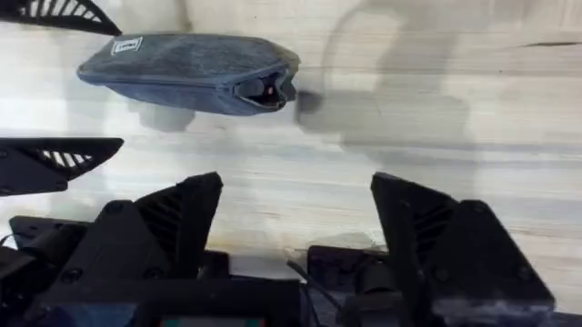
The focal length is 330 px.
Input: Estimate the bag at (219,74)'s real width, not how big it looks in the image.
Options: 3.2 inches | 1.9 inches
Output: 3.2 inches
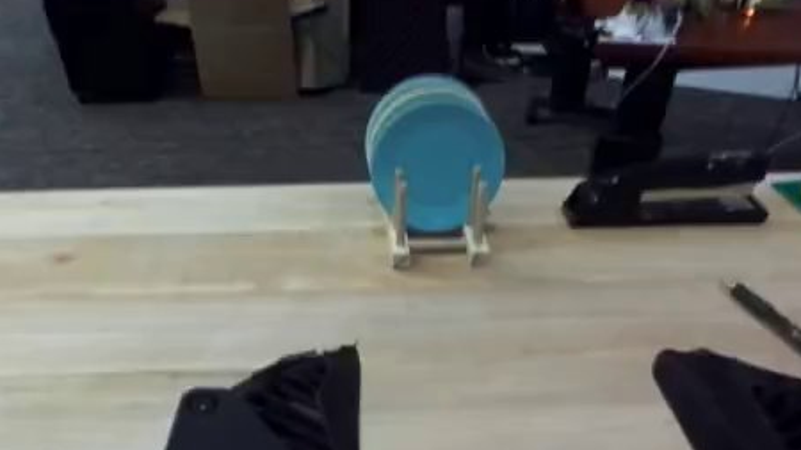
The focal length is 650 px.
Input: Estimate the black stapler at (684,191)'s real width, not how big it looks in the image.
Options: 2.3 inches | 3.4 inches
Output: 2.3 inches
